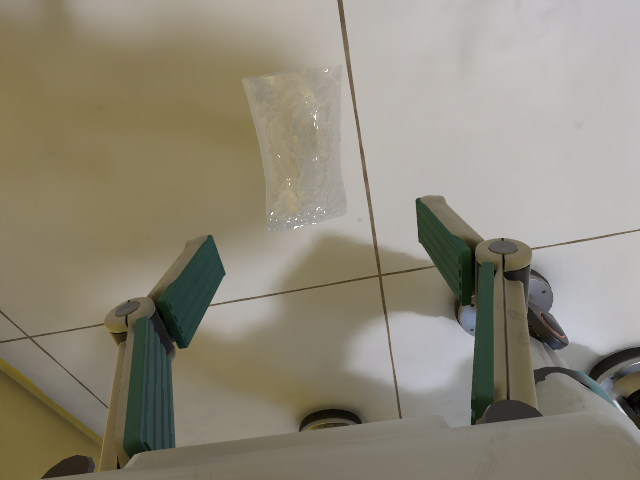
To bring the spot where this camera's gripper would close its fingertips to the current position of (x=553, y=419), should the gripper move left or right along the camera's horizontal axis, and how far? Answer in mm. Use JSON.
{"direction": "right", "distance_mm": 33}

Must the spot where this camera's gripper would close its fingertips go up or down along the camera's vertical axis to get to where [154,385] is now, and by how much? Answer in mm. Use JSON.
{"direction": "down", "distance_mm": 38}

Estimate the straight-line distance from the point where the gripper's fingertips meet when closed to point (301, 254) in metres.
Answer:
0.170

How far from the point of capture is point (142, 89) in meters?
0.248

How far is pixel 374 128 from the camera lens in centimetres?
27.0

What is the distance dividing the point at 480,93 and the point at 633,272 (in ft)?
0.915

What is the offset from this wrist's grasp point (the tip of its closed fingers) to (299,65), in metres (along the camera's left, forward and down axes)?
(0.012, 0.070, -0.124)

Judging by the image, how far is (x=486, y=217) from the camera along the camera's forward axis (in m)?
0.323

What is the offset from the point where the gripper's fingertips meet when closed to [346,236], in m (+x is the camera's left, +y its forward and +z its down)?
(-0.027, 0.158, -0.007)

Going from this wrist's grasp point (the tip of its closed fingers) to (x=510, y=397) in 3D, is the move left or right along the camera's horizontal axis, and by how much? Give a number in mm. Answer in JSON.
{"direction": "right", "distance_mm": 43}

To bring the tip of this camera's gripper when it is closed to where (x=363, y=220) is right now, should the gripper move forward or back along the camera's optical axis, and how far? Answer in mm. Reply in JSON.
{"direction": "forward", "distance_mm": 148}

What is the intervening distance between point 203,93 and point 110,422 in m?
0.222

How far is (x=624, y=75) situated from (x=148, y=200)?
37.7cm

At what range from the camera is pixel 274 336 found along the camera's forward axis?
16.28 inches

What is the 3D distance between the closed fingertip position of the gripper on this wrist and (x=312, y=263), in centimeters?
17.7

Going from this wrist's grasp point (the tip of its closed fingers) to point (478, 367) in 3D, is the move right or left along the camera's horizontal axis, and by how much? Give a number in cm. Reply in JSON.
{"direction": "right", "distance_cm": 3.7}

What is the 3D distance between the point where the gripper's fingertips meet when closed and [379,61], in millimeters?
151

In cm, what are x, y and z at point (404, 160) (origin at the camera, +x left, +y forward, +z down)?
(-6.9, 28.6, -6.5)

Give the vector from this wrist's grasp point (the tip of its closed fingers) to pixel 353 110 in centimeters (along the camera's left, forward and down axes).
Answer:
(-2.7, 8.9, -10.0)

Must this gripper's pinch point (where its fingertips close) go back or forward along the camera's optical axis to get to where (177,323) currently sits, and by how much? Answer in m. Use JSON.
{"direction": "back", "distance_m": 0.036}
